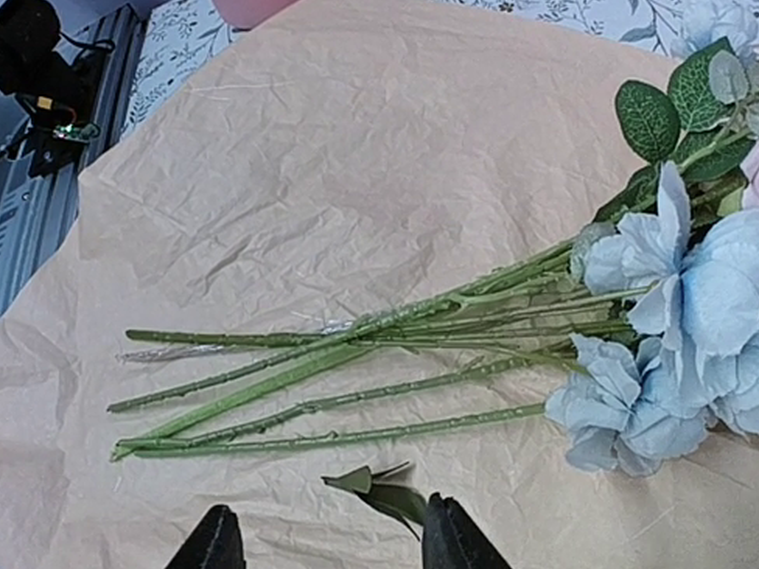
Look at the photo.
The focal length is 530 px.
In the camera's view, would moving the gripper a little to the right bring it sideways nearer to the blue bloom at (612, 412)?

Yes

If the two vertical halves of the frame changed places, would the blue bloom be found to the left of the centre line?

Yes

Which way should the dark green leaf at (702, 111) slide to reach the farther side edge of the photo, left or right?

Left

With the camera's leftward direction counted as positive, is the sideways correction the gripper needs to line up with the dark green leaf positive or negative?

Negative

After rotating the image 180 degrees, would the blue bloom be shown lower than the dark green leaf?

No

